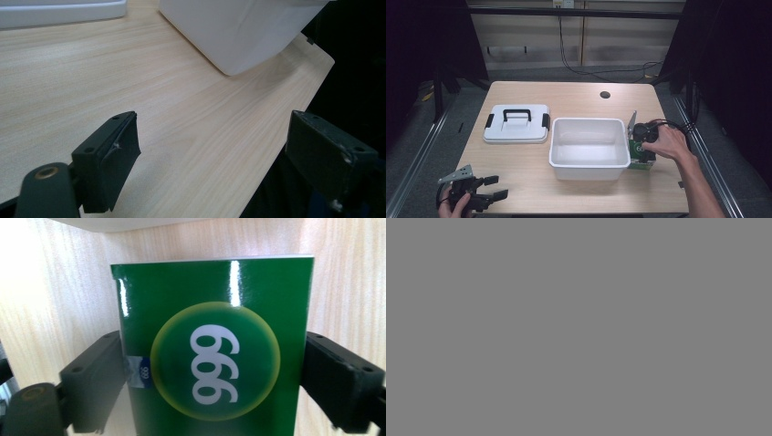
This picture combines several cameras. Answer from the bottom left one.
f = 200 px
(1) How far away from the viewer does the yellow-ringed circle at (214, 309) sit? No need to be exact. Don't use digits.
Solution: seven centimetres
(2) Tell me how wide the yellow-ringed circle at (214, 309) is. No need to be exact. Don't use digits.
Solution: five centimetres
